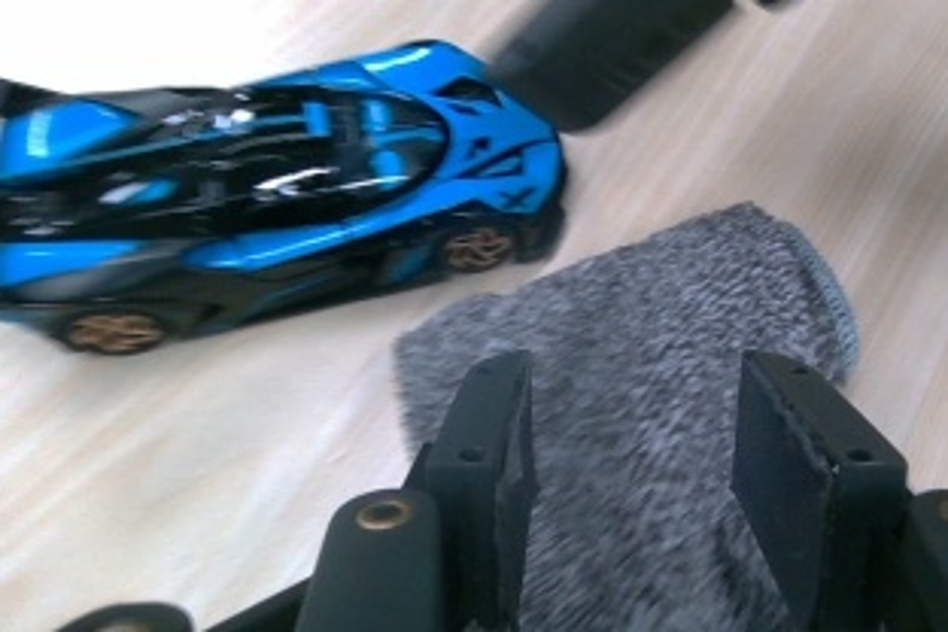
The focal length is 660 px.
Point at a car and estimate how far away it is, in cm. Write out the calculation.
Position in the image: (153, 217)
Endpoints: (236, 90), (255, 320)
Size in pixels = √((255 - 236)² + (320 - 90)²) = 231 px
Actual size ≈ 6.0 cm
Depth = focal length × actual size / size in pixels = 660 × 6.0 / 231 = 17.1 cm
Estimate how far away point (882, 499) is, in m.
0.069
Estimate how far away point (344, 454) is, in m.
0.163
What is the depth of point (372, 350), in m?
0.175
